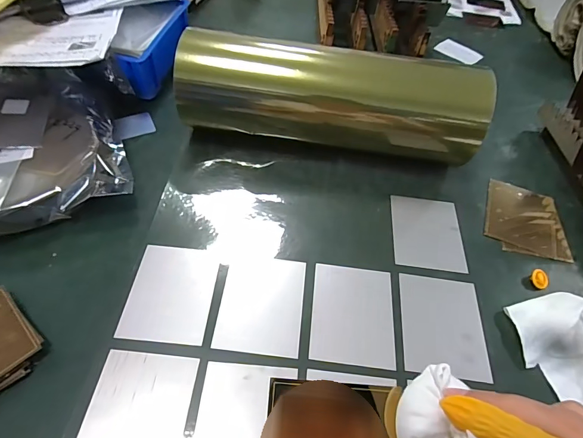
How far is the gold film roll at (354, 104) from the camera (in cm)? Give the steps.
Edges: (173, 71), (492, 120)
Physical size ≈ 40.7 cm
Size in pixels = √((492 − 173)² + (120 − 71)²) = 323 px
Focal length ≈ 360 px
Depth = focal length × physical size ÷ size in pixels = 360 × 40.7 ÷ 323 = 45.4 cm
